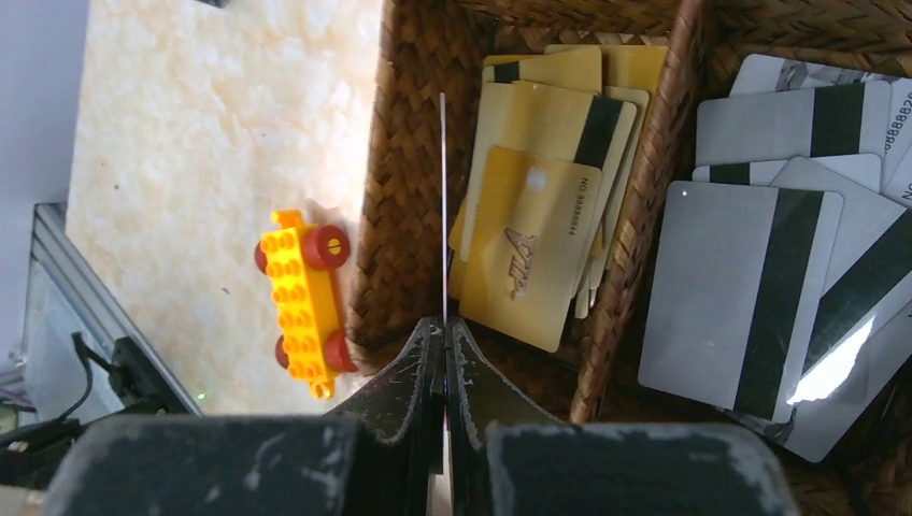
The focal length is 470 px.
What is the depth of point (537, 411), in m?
0.076
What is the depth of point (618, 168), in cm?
18.8
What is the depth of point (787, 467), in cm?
17.1
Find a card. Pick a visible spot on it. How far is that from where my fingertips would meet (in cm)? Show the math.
Where the fingertips would meet: pixel (443, 325), depth ≈ 14.9 cm
Card: pixel (749, 235), depth ≈ 16.7 cm
Ahead = object depth - fingertip depth = 16.7 - 14.9 = 1.8 cm
Right of the fingertips ≈ 11.0 cm
Down from the fingertips ≈ -3.0 cm
Straight-line distance = √(ahead² + right² + down²) = √(1.8² + 11.0² + (-3.0)²) = 11.5 cm
